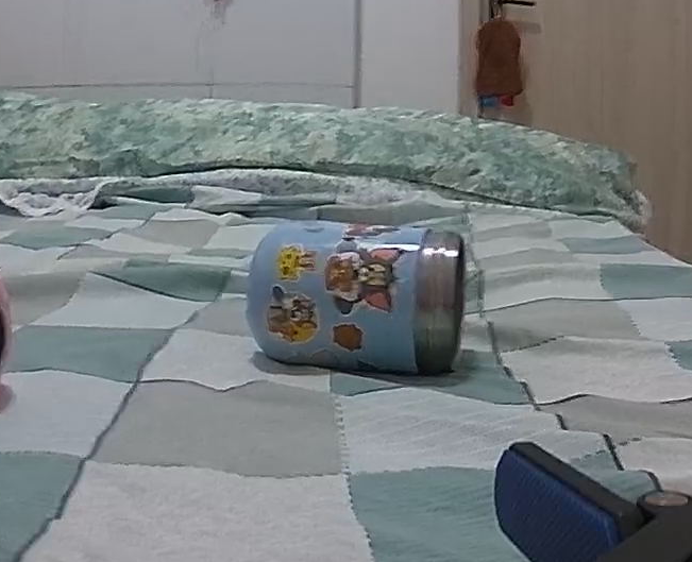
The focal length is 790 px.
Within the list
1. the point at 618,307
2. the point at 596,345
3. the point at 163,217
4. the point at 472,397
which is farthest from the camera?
the point at 163,217

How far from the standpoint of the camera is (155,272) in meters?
0.608

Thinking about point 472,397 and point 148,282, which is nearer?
point 472,397

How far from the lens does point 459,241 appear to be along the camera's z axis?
1.418ft

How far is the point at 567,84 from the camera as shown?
2.271 m

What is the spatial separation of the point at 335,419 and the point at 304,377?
80 millimetres

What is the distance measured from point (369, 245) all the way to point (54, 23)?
219.7cm

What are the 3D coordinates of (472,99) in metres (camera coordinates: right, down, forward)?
(0.382, -0.533, 2.286)

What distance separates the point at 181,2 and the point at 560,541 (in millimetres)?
2366

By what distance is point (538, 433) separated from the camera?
30.9 cm

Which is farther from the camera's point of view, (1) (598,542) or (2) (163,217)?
(2) (163,217)

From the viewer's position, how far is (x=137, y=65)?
7.496 ft

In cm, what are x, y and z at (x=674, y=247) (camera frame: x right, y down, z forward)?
(104.5, -10.0, 235.5)

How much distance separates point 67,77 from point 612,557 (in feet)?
8.123

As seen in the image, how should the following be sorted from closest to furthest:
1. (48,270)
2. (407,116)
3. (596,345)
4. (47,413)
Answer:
1. (47,413)
2. (596,345)
3. (48,270)
4. (407,116)

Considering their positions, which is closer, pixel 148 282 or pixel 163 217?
pixel 148 282

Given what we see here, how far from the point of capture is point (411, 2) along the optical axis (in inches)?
88.15

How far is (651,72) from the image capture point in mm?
2257

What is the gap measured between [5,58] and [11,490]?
7.811 ft

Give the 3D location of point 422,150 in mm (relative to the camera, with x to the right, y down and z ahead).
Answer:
(114, -191, 1153)

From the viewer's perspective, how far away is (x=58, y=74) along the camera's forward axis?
2292 millimetres

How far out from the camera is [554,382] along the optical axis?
0.403 meters

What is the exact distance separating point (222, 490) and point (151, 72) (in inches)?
86.83
